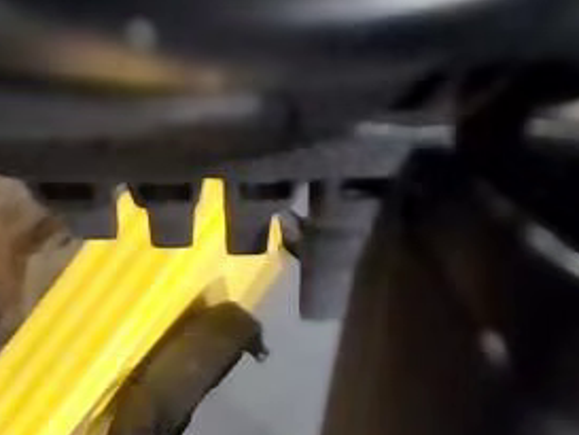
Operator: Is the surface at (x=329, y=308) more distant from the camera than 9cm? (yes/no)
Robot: Yes.
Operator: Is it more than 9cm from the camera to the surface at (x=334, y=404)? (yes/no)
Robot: No.
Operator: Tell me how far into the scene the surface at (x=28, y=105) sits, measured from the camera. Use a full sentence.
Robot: Along the camera's viewing axis, the surface at (x=28, y=105) is 5.4cm out.
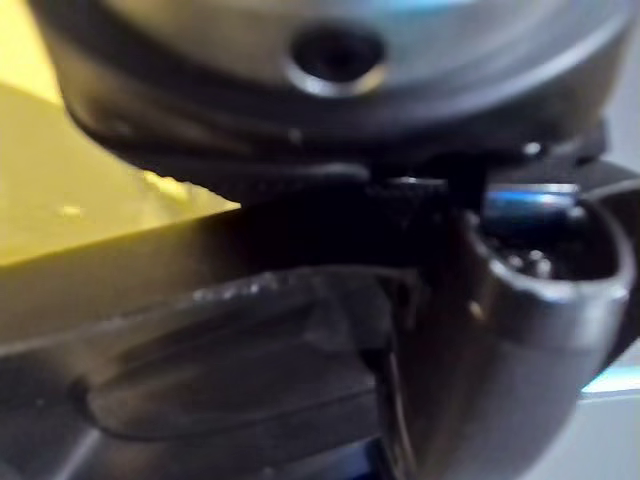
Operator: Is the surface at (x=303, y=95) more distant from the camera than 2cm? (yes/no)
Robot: Yes.
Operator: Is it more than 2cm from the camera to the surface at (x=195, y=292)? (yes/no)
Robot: Yes.
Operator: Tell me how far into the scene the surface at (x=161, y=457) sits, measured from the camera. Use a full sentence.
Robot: Along the camera's viewing axis, the surface at (x=161, y=457) is 10.0cm out.
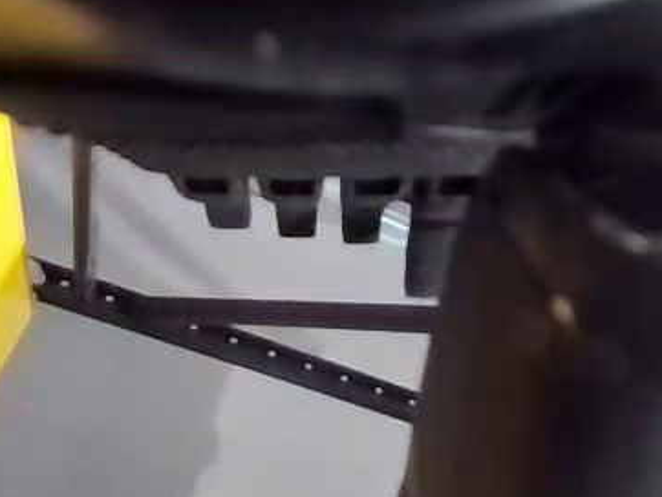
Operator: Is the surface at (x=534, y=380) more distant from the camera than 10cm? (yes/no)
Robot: No.
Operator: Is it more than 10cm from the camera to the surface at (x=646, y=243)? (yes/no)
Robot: No.
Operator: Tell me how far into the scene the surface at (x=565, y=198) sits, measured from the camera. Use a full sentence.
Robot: Along the camera's viewing axis, the surface at (x=565, y=198) is 4.9cm out.
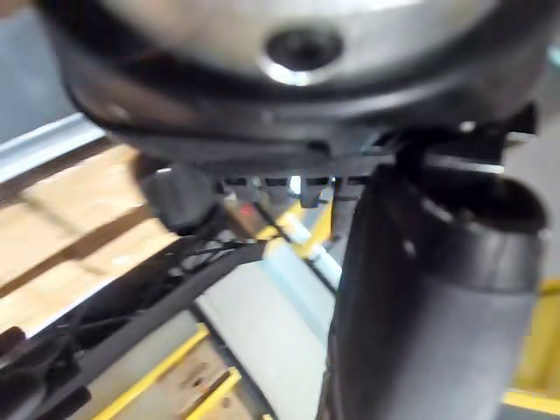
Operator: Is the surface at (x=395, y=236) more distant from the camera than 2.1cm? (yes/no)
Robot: Yes.
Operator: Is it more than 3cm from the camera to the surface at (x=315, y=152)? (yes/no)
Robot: Yes.
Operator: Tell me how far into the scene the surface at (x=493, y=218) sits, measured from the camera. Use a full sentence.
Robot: Along the camera's viewing axis, the surface at (x=493, y=218) is 4.0cm out.
